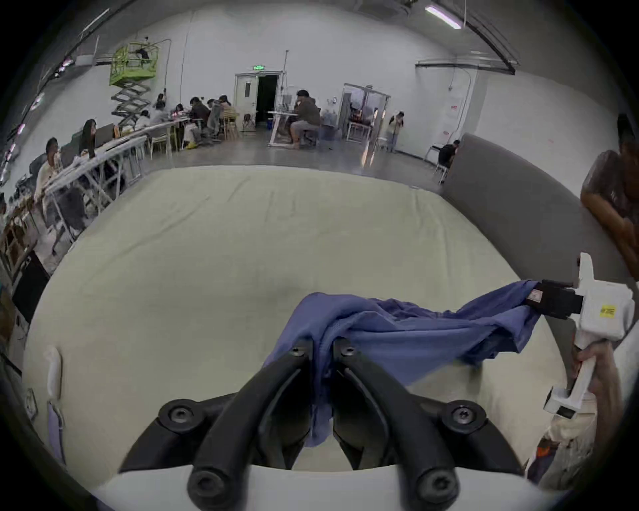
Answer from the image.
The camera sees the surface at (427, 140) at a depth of 5.97 meters.
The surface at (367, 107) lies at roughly 5.18 meters from the camera.
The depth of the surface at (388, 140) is 5.75 meters.
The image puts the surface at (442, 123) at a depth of 5.30 meters.
